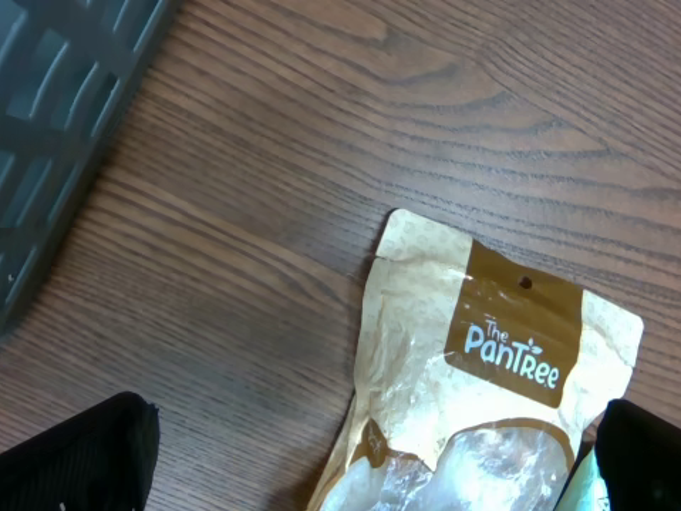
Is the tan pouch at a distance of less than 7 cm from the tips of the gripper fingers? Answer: No
